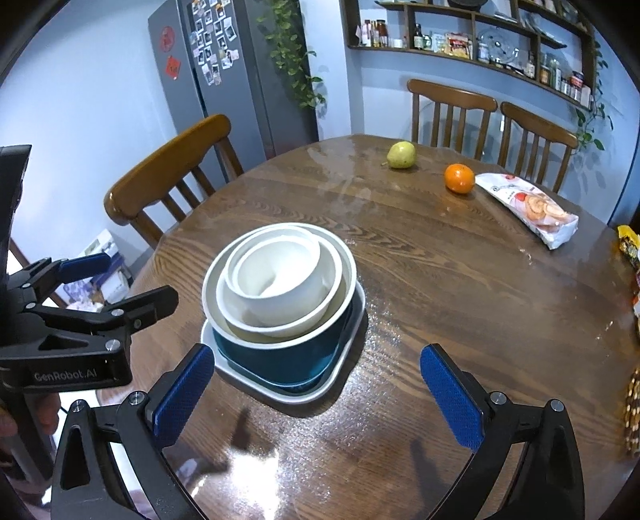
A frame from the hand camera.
Depth comparison of the plate at x=288, y=394 and the small bowl at x=280, y=276: the farther is the small bowl.
The camera is separated from the spot at x=377, y=153 by 513 mm.
Relative to the camera, the pear at x=401, y=155 is deeper than the teal bowl at x=280, y=356 by 220 mm.
